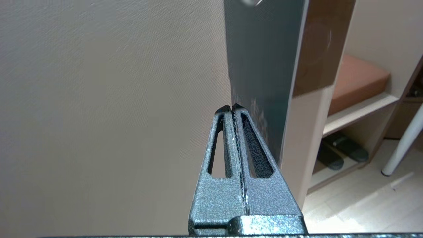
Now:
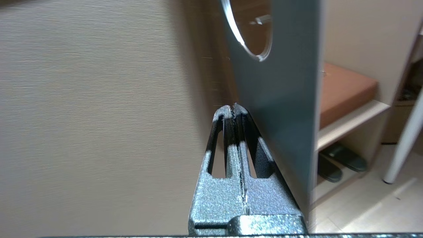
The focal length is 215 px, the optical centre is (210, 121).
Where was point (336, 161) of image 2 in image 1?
[338, 150]
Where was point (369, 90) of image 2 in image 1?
[381, 82]
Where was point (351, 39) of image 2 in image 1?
[369, 29]
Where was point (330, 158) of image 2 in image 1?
[332, 147]
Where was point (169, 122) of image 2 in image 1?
[225, 66]
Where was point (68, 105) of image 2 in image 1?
[150, 35]
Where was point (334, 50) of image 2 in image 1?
[350, 39]
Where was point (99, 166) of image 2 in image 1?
[160, 100]
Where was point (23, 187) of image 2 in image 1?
[98, 109]
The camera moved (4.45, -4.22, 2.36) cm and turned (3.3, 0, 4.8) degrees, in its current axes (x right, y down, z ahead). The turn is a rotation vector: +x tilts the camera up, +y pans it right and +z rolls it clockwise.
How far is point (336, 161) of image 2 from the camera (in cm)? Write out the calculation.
In image 1: (338, 150)
Lens distortion: small
Corrected for the turn = (338, 150) rotated by (-3.3, 0, -4.8) degrees = (342, 152)
Disparity in y = 152 - 161 = -9 px, too small to triangulate
Depth ≈ 105.3 cm
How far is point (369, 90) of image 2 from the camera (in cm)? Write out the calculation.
In image 1: (381, 82)
Lens distortion: small
Corrected for the turn = (381, 82) rotated by (-3.3, 0, -4.8) degrees = (376, 81)
Disparity in y = 81 - 90 = -9 px, too small to triangulate
Depth ≈ 80.9 cm
